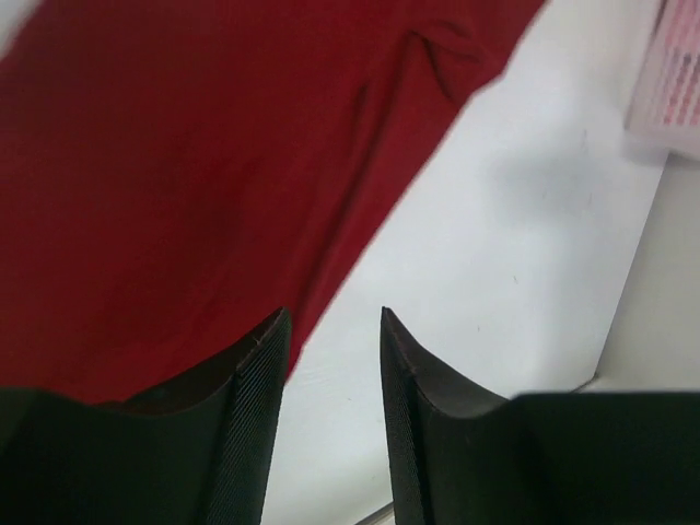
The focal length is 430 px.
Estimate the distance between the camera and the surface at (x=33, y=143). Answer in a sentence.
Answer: The distance from the camera to the surface at (x=33, y=143) is 180 mm.
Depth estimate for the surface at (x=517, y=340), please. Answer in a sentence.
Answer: Seen from the camera, the surface at (x=517, y=340) lies at a depth of 533 mm.
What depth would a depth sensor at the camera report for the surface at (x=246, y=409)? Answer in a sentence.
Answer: The camera is separated from the surface at (x=246, y=409) by 87 mm.
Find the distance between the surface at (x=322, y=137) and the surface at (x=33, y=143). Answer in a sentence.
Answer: The vector from the surface at (x=322, y=137) to the surface at (x=33, y=143) has a length of 147 mm.
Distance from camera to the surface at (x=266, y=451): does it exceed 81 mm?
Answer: yep
